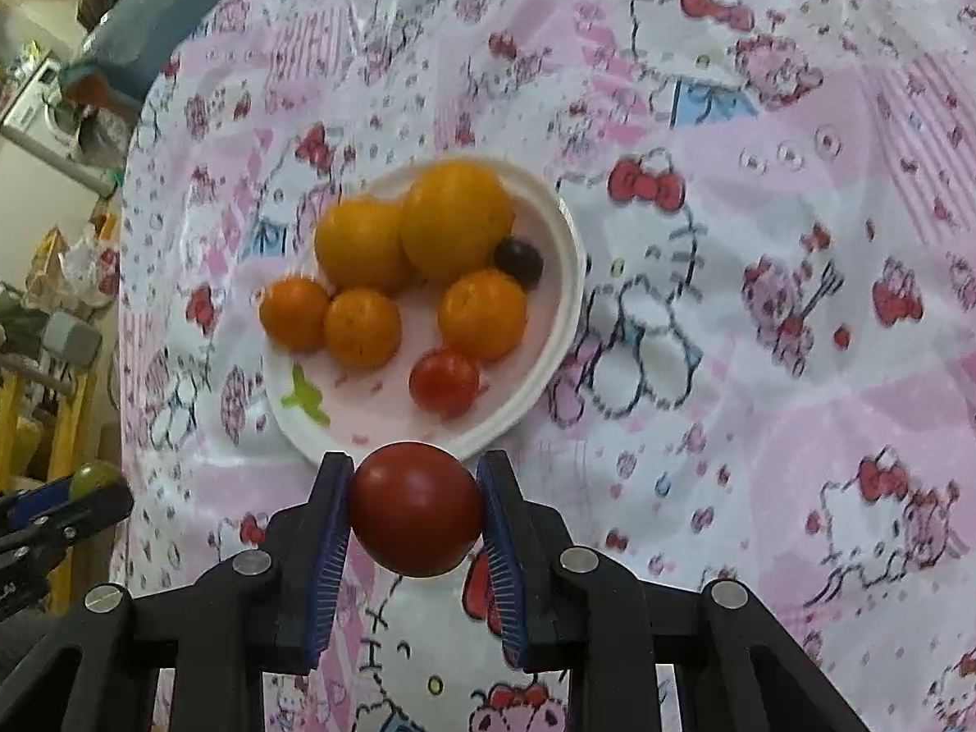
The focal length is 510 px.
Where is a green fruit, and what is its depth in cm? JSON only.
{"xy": [97, 478], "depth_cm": 19.9}
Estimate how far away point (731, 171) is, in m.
0.20
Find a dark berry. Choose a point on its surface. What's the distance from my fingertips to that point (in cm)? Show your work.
Where the fingertips would meet: pixel (419, 479), depth ≈ 12.9 cm
Dark berry: pixel (518, 261), depth ≈ 24.7 cm
Forward = object depth − fingertip depth = 24.7 − 12.9 = 11.8 cm
Right of the fingertips ≈ 5.1 cm
Down from the fingertips ≈ -7.6 cm
Straight-line distance = √(forward² + right² + down²) = √(11.8² + 5.1² + (-7.6)²) = 14.9 cm
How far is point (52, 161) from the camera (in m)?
2.01
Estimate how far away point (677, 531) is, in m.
0.17
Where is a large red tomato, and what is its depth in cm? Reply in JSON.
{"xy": [416, 508], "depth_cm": 10.5}
